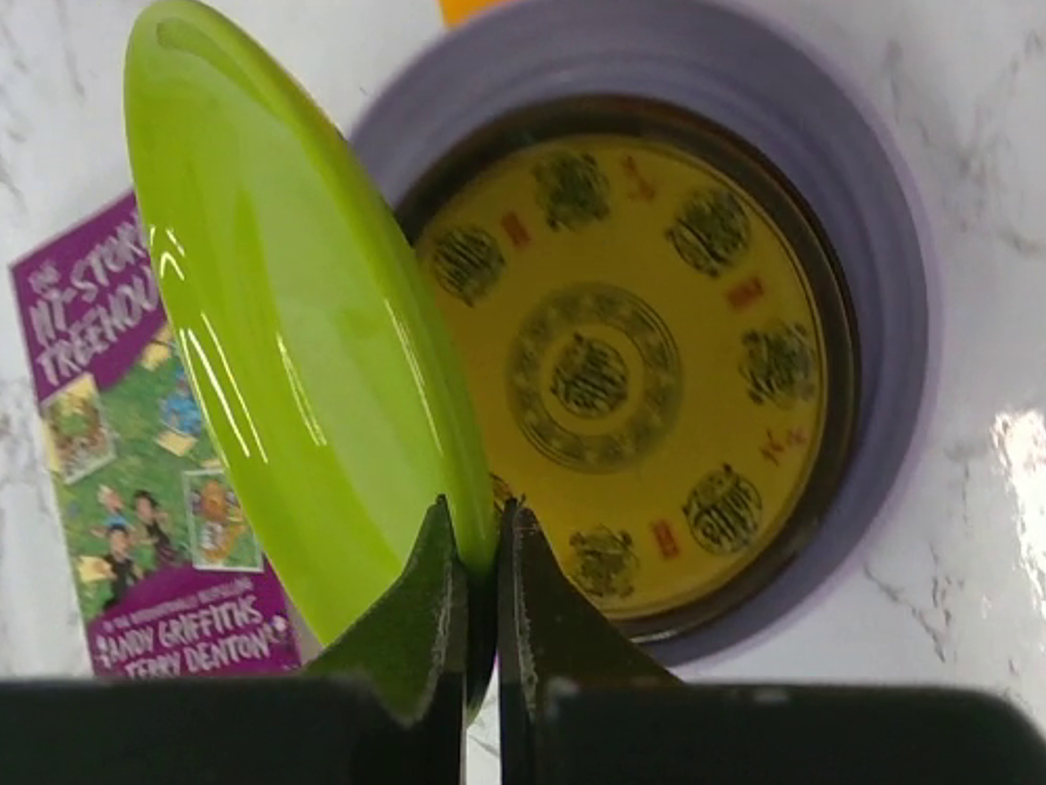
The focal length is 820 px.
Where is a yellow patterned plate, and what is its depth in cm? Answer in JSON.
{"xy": [639, 292], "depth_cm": 23.2}
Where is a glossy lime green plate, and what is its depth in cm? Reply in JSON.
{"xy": [314, 344], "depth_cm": 18.8}
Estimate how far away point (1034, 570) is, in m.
0.205
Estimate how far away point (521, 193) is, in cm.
24.4
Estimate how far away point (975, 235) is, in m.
0.207
